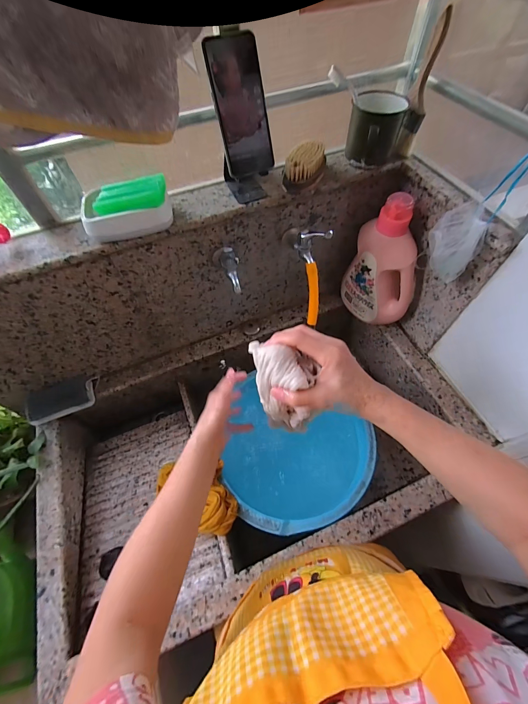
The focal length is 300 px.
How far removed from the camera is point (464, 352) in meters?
0.615

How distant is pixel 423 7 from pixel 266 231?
0.429m

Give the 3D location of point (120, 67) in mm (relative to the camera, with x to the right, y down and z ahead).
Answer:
(-163, -321, 336)

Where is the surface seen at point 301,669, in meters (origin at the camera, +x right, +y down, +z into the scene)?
(0.024, 0.201, 0.188)

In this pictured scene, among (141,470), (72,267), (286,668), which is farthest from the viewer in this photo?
(141,470)

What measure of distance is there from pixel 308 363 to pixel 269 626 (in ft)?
0.734

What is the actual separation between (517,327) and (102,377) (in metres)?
0.860

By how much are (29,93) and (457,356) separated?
79.3cm

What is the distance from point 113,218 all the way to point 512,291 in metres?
0.650

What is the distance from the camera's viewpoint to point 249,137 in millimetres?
463

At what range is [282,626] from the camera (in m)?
0.213

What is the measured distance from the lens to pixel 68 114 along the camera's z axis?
349 mm

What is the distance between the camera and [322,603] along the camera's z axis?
0.752 feet

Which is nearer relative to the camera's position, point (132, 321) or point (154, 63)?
point (154, 63)

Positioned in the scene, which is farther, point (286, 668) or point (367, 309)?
point (367, 309)

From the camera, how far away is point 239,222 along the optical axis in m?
0.543

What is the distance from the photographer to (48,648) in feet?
1.547

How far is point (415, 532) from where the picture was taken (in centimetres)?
98.8

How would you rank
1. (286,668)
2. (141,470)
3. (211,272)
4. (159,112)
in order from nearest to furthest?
(286,668) → (159,112) → (211,272) → (141,470)

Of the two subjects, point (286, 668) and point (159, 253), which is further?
point (159, 253)

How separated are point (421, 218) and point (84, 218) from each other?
1.995 ft

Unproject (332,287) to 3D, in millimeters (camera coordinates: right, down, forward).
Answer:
(187, -175, 804)

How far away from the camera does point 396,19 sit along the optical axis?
57.6 centimetres
